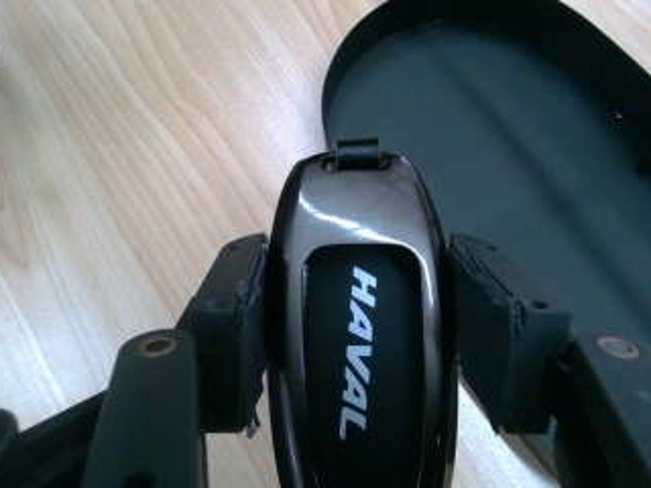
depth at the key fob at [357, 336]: 0.082 metres
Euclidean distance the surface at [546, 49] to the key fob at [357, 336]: 0.245 metres
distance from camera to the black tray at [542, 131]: 0.243 metres
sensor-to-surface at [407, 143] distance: 0.246 metres
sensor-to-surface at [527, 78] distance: 0.251 metres
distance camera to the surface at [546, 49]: 0.252 metres
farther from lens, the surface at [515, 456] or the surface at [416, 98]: the surface at [416, 98]
